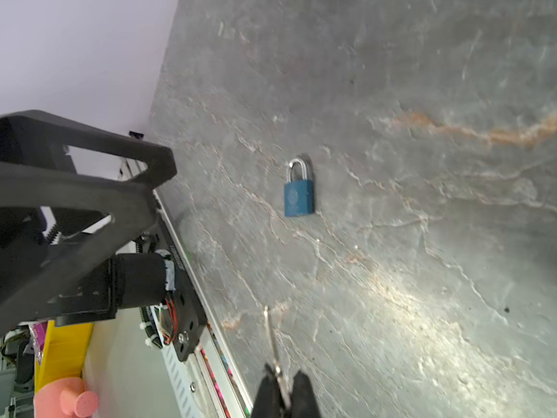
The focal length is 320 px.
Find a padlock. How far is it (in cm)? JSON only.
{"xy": [297, 190], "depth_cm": 24.2}
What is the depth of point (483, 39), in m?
0.162
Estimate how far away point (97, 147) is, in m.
0.172
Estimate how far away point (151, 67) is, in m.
0.573
